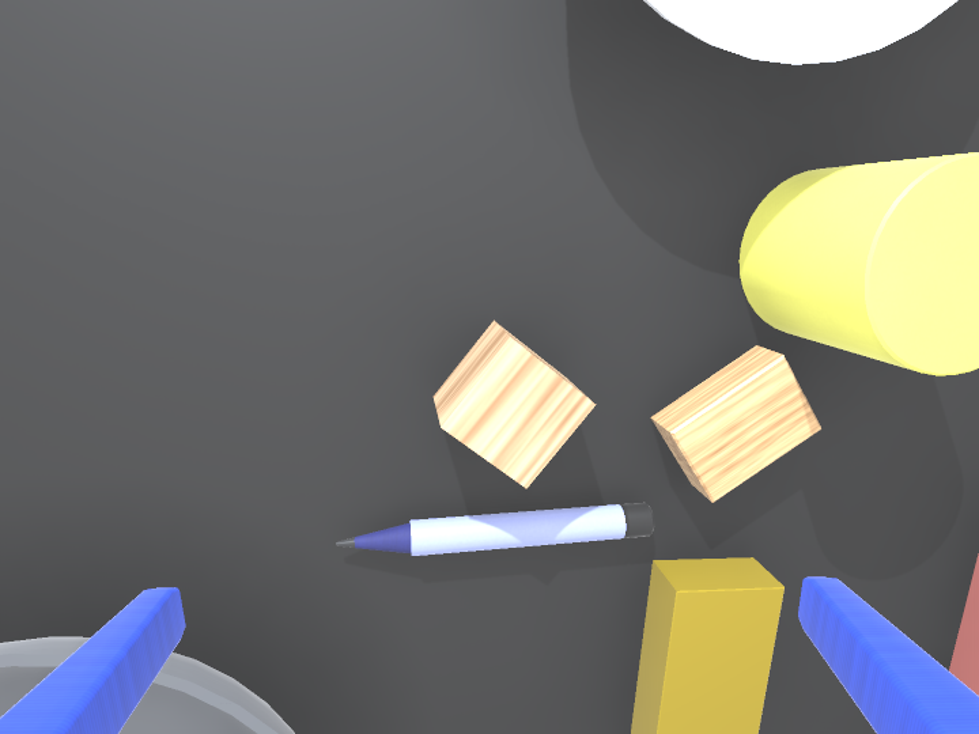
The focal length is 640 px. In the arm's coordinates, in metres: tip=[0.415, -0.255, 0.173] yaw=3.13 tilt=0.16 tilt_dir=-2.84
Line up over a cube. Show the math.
Cube: pixel (510, 405)
Going straight down, the gripper lands at: (438, 402)
Offset right in the picture ≈ 0.015 m
Offset up in the picture ≈ 0.006 m
Picture right, in the arm's axes = (cos(yaw), sin(yaw)) = (cos(3.13), sin(3.13)) = (-1.000, 0.012)
Picture up, in the arm's axes = (-sin(yaw), cos(yaw)) = (-0.012, -1.000)
Move = offset right × picture right + offset up × picture up = 0.015 × (-1.000, 0.012) + 0.006 × (-0.012, -1.000) = (-0.015, -0.006) m
New position = tip + move = (0.415, -0.255) + (-0.015, -0.006) = (0.400, -0.261) m
Distance to move = √((-0.015)² + (-0.006)²) = 0.016 m
Lined up already (within 0.02 m)? 0.016 < 0.02, so yes
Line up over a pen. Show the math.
Pen: pixel (510, 530)
Going straight down, the gripper lands at: (438, 402)
Offset right in the picture ≈ 0.018 m
Offset up in the picture ≈ -0.036 m
Picture right, in the arm's axes = (cos(yaw), sin(yaw)) = (cos(3.13), sin(3.13)) = (-1.000, 0.012)
Picture up, in the arm's axes = (-sin(yaw), cos(yaw)) = (-0.012, -1.000)
Move = offset right × picture right + offset up × picture up = 0.018 × (-1.000, 0.012) + (-0.036) × (-0.012, -1.000) = (-0.018, 0.036) m
New position = tip + move = (0.415, -0.255) + (-0.018, 0.036) = (0.397, -0.219) m
Distance to move = √((-0.018)² + 0.036²) = 0.040 m
Lined up already (within 0.02 m)? 0.040 ≥ 0.02, so no
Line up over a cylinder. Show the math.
Cylinder: pixel (873, 261)
Going straight down, the gripper lands at: (438, 402)
Offset right in the picture ≈ 0.088 m
Offset up in the picture ≈ 0.040 m
Picture right, in the arm's axes = (cos(yaw), sin(yaw)) = (cos(3.13), sin(3.13)) = (-1.000, 0.012)
Picture up, in the arm's axes = (-sin(yaw), cos(yaw)) = (-0.012, -1.000)
Move = offset right × picture right + offset up × picture up = 0.088 × (-1.000, 0.012) + 0.040 × (-0.012, -1.000) = (-0.088, -0.039) m
New position = tip + move = (0.415, -0.255) + (-0.088, -0.039) = (0.327, -0.294) m
Distance to move = √((-0.088)² + (-0.039)²) = 0.096 m
Lined up already (within 0.02 m)? 0.096 ≥ 0.02, so no
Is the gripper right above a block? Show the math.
Block: pixel (737, 422)
Going straight down, the gripper lands at: (438, 402)
Offset right in the picture ≈ 0.082 m
Offset up in the picture ≈ -0.006 m
Picture right, in the arm's axes = (cos(yaw), sin(yaw)) = (cos(3.13), sin(3.13)) = (-1.000, 0.012)
Picture up, in the arm's axes = (-sin(yaw), cos(yaw)) = (-0.012, -1.000)
Move = offset right × picture right + offset up × picture up = 0.082 × (-1.000, 0.012) + (-0.006) × (-0.012, -1.000) = (-0.082, 0.007) m
New position = tip + move = (0.415, -0.255) + (-0.082, 0.007) = (0.333, -0.248) m
Distance to move = √((-0.082)² + 0.007²) = 0.082 m
Lined up (within 0.02 m)? 0.082 ≥ 0.02, so no
